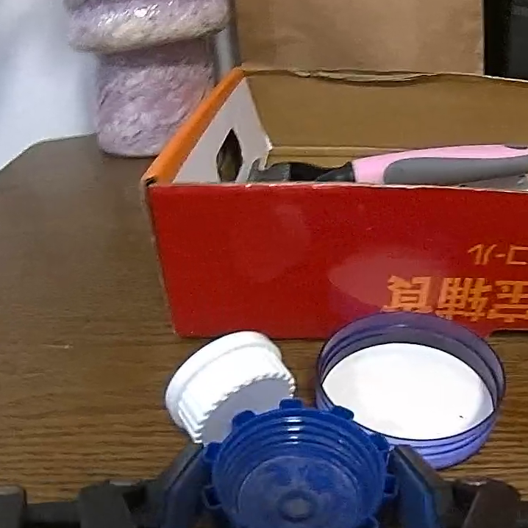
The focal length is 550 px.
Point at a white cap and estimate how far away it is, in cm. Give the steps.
Pixel: (232, 387)
Opposite edges: (170, 418), (280, 352)
Size in pixels = √((280 − 170)² + (418 − 352)²) = 128 px
True size ≈ 4.1 cm
Distance from the camera = focal length × true size ÷ size in pixels = 550 × 4.1 ÷ 128 = 17.6 cm
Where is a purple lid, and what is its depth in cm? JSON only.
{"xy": [408, 390], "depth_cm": 19.6}
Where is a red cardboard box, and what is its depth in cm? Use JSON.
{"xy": [452, 279], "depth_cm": 20.7}
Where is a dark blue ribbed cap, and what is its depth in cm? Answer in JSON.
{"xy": [298, 479], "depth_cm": 14.3}
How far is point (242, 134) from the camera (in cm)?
33.7
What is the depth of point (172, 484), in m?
0.117
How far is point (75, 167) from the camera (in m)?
0.423
